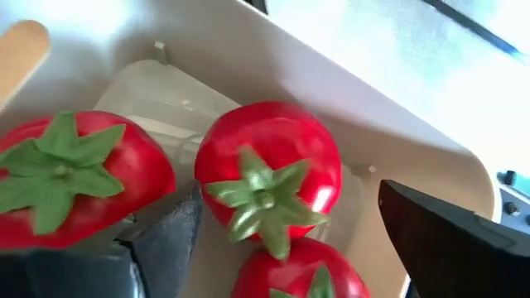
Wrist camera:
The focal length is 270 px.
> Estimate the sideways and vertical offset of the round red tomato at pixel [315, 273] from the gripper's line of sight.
right 0.5 in, then down 1.4 in
